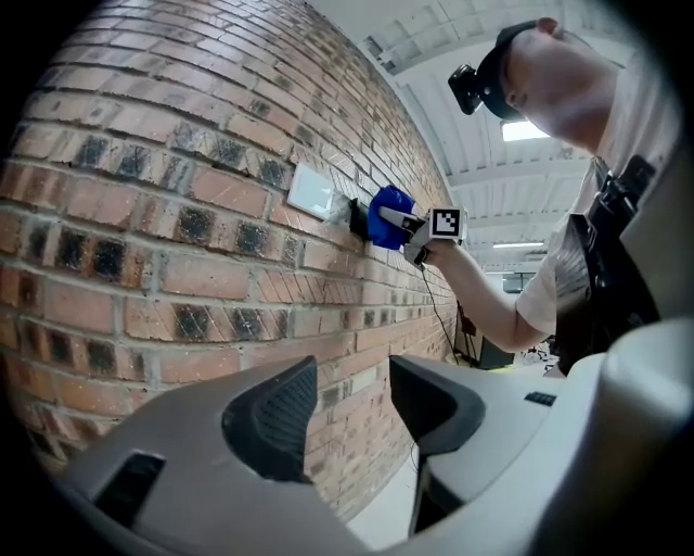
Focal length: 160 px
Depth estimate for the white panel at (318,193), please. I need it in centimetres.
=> 28.9 centimetres
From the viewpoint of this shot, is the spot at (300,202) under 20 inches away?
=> Yes
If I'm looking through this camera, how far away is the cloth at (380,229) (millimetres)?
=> 372 millimetres
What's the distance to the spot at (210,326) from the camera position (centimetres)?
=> 17.0 centimetres
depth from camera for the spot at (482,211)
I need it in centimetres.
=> 253.3 centimetres
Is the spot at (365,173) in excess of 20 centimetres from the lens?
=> Yes
